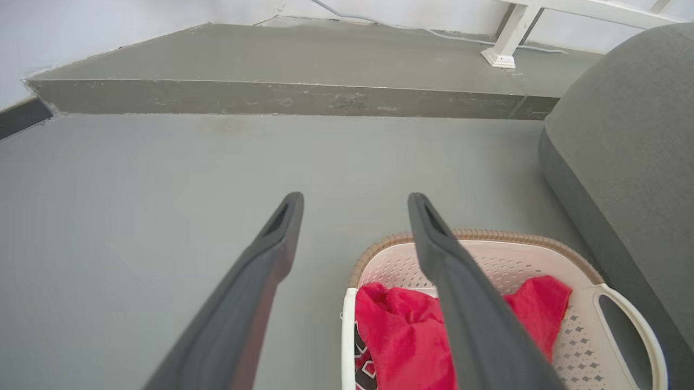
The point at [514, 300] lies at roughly 31.9 centimeters from the camera.
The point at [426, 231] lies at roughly 8.4 centimeters from the camera.
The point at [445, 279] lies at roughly 7.3 centimeters from the camera.
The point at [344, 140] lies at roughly 54.9 centimeters from the camera.
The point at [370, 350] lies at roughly 26.3 centimeters from the camera.
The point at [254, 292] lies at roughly 6.8 centimeters from the camera.
